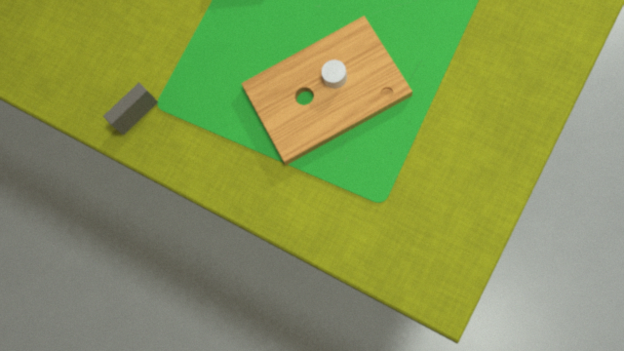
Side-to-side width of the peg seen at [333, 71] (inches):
1 in
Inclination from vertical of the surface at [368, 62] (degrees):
90°
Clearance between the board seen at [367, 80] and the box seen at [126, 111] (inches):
4 in
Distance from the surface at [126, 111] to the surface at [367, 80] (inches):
10 in
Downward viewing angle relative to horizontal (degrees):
72°
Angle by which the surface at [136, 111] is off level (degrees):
90°
